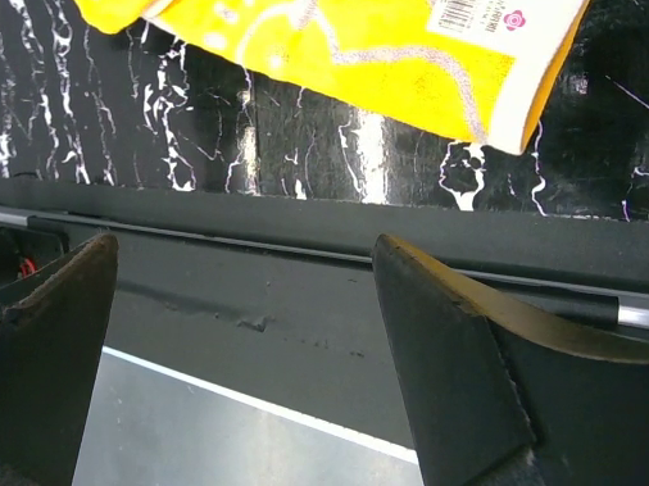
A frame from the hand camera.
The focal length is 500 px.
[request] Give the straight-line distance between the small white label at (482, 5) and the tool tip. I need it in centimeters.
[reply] About 18.4 centimetres.
